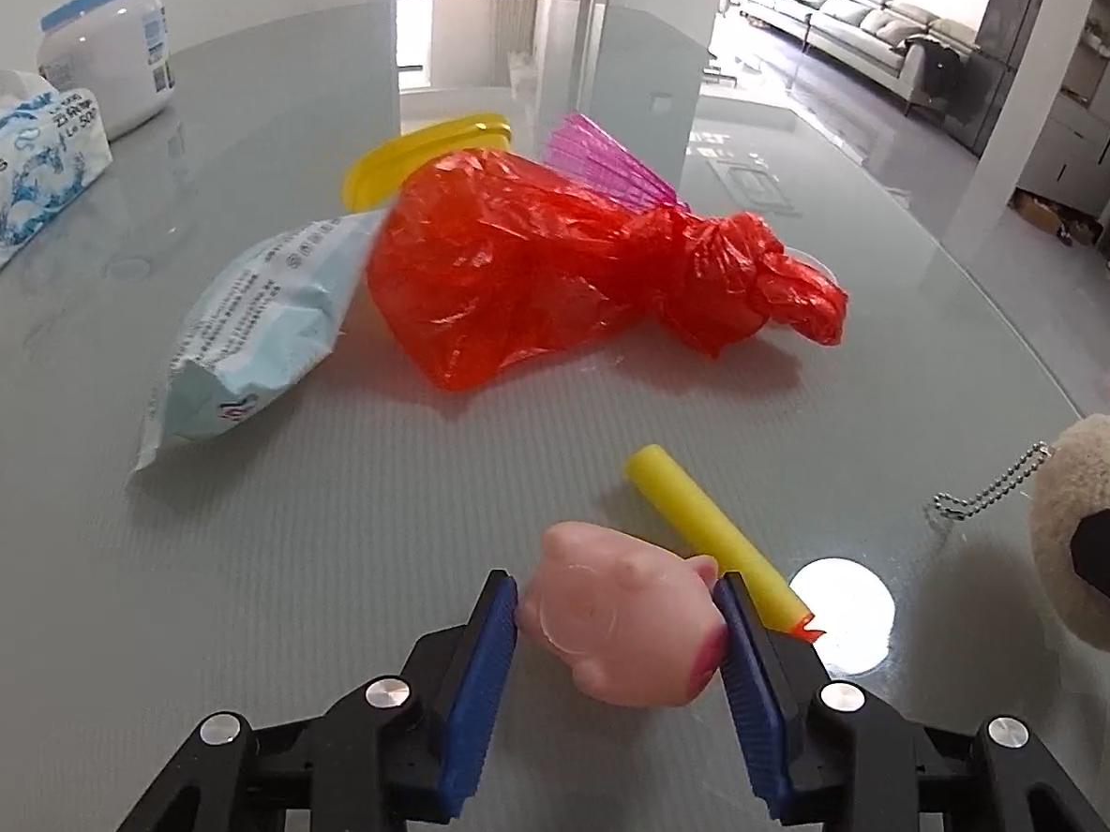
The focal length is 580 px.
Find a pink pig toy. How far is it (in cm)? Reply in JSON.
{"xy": [624, 626], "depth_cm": 10.3}
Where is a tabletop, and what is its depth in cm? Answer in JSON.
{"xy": [240, 565], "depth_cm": 13.3}
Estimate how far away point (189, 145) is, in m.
0.304
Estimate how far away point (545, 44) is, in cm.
50.7
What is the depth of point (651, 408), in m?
0.190
